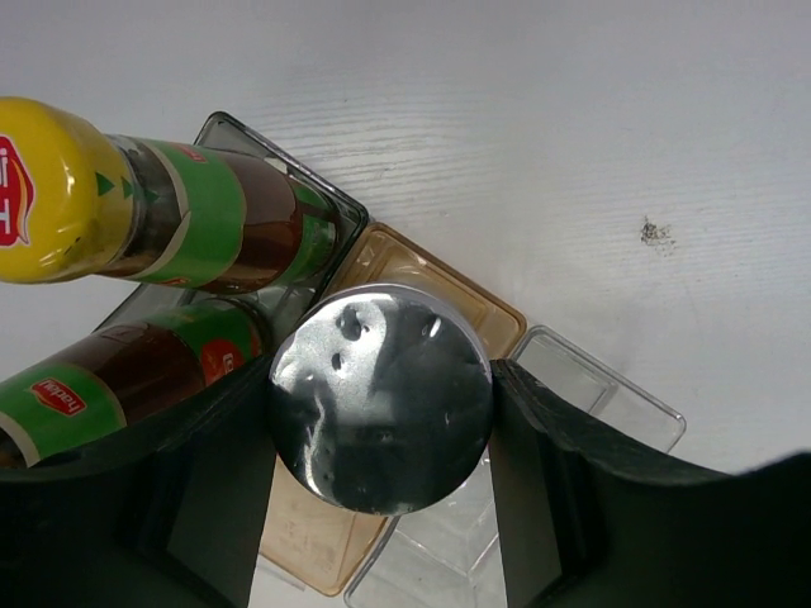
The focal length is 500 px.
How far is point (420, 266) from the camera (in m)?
0.204
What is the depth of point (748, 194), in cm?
25.3
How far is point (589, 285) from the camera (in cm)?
26.5
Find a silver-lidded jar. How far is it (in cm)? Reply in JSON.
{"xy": [382, 411], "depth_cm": 11.8}
